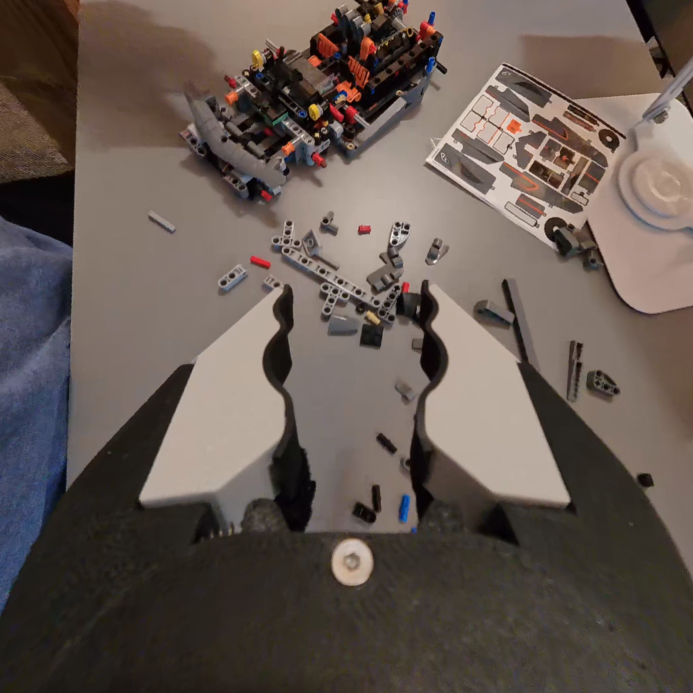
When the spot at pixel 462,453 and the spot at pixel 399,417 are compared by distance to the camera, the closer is the spot at pixel 462,453.
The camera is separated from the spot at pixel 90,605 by two inches.
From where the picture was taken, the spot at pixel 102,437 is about nine inches away.
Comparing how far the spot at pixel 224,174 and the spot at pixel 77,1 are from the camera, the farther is the spot at pixel 77,1.
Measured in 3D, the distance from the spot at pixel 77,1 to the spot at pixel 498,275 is thirty-one inches.
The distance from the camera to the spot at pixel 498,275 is eleven inches.
